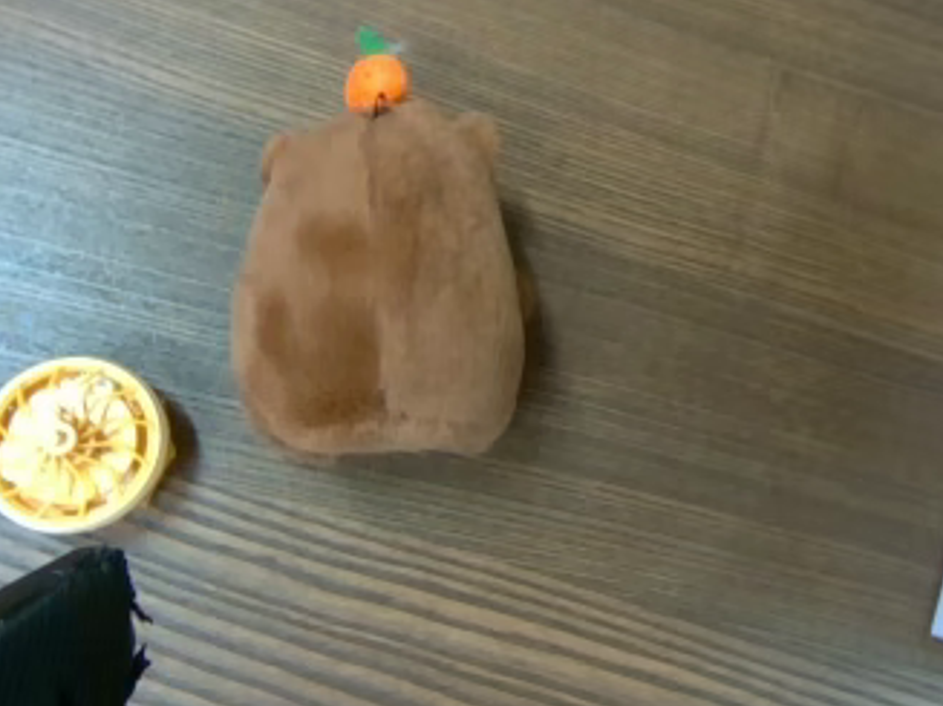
Query: Tell me if the brown plush toy at (376, 295) is up or down from the small yellow disc at (76, 450) in this photo. Answer in JSON.
Result: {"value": "up"}
Query: Where the brown plush toy at (376, 295) is the reference, is the small yellow disc at (76, 450) right or left of it in the photo? Answer in JSON.
Result: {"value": "left"}
Query: Hey, if I nudge the gripper 21 centimeters forward, are the fingertips going to end up short of the brown plush toy at (376, 295)? Answer in JSON.
Result: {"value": false}
